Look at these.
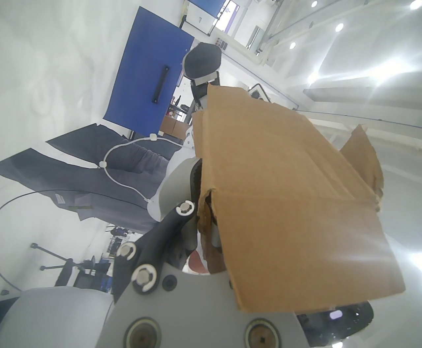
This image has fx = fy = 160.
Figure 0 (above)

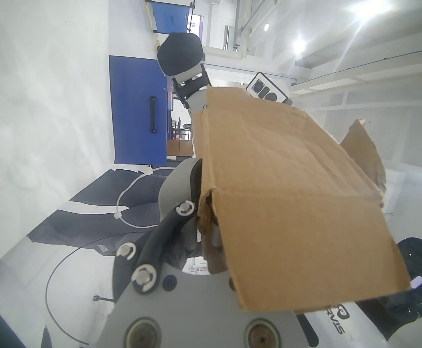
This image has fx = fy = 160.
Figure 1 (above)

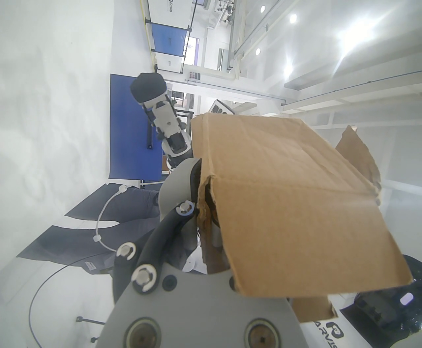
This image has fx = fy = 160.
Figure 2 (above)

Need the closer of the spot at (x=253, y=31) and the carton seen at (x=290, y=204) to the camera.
The spot at (x=253, y=31) and the carton seen at (x=290, y=204) differ in depth, and the closer of them is the carton seen at (x=290, y=204).
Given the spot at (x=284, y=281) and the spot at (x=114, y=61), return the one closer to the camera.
In the depth comparison of the spot at (x=284, y=281) and the spot at (x=114, y=61), the closer one is the spot at (x=284, y=281).
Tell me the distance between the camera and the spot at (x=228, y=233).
Looking through the camera, the spot at (x=228, y=233) is about 0.07 meters away.
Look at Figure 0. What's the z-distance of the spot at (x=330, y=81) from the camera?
From where the picture was taken, the spot at (x=330, y=81) is about 4.38 meters away.
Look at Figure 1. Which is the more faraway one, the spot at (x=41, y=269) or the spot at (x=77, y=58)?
Out of the spot at (x=41, y=269) and the spot at (x=77, y=58), the one further from the camera is the spot at (x=41, y=269).
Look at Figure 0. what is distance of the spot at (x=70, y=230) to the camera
The z-distance from the camera to the spot at (x=70, y=230) is 2.29 meters.
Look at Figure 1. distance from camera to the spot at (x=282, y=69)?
The distance between the lens and the spot at (x=282, y=69) is 5.56 meters.
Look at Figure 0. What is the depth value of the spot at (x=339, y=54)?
The range from the camera to the spot at (x=339, y=54) is 3.91 meters.
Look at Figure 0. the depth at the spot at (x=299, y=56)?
The range from the camera to the spot at (x=299, y=56) is 4.97 meters.
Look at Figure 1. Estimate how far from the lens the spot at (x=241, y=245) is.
Along the camera's viewing axis, the spot at (x=241, y=245) is 0.06 meters out.
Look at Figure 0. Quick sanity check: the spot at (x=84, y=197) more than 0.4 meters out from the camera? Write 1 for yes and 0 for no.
1
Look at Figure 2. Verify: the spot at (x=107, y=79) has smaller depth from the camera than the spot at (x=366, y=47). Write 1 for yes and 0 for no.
1
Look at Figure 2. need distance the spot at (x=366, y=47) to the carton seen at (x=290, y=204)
The vector from the spot at (x=366, y=47) to the carton seen at (x=290, y=204) has a length of 5.62 meters.
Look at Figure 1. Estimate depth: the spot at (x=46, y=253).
The depth of the spot at (x=46, y=253) is 1.01 meters.
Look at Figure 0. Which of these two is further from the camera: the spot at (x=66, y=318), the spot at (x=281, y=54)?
Of the spot at (x=66, y=318) and the spot at (x=281, y=54), the one sitting further away is the spot at (x=281, y=54).
